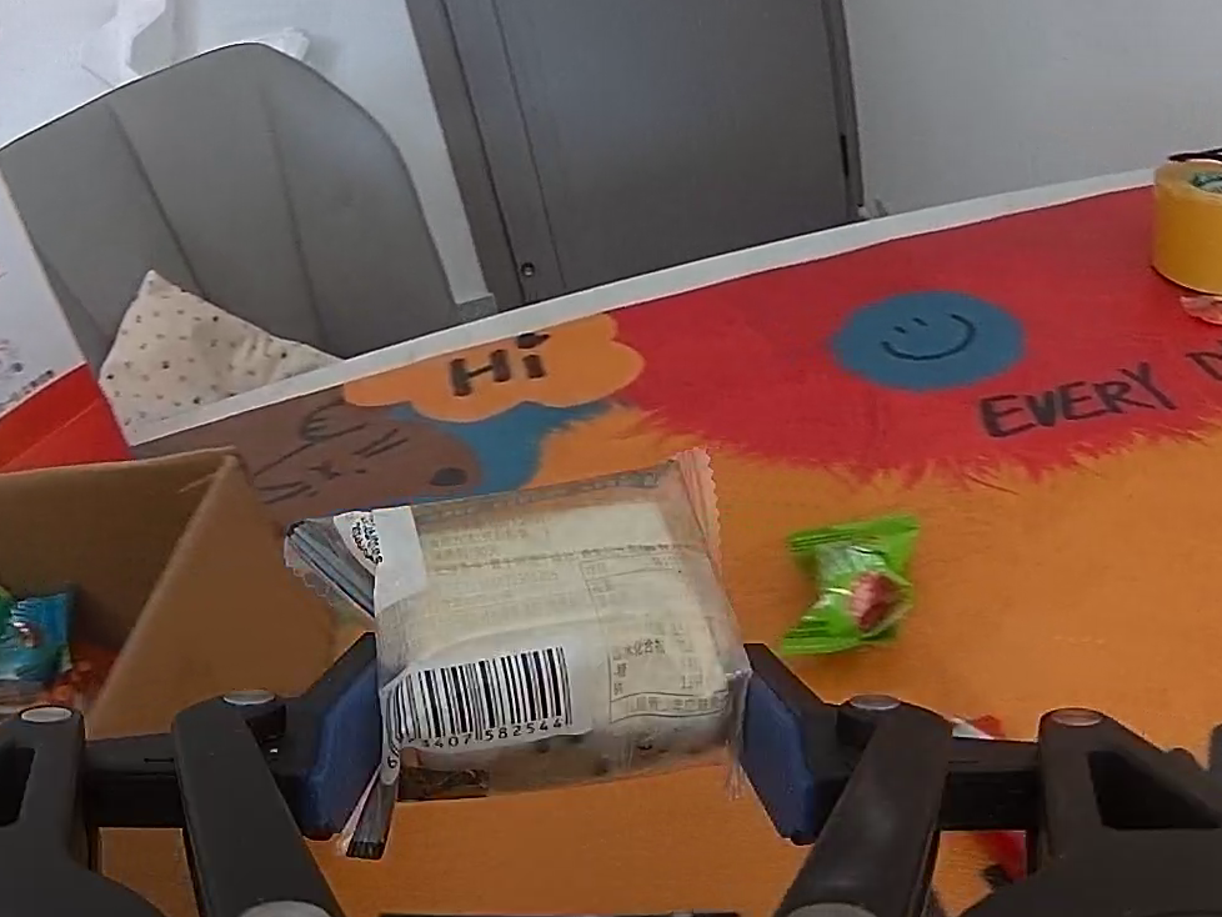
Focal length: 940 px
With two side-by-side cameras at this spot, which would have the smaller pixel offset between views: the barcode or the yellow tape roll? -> the yellow tape roll
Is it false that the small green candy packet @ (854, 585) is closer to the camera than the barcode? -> yes
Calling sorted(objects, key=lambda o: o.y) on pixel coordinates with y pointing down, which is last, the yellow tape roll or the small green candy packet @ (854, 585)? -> the small green candy packet
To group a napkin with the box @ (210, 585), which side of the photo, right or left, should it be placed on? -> left
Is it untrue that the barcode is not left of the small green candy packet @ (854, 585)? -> yes
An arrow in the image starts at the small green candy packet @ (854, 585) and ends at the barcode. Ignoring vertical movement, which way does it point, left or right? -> left
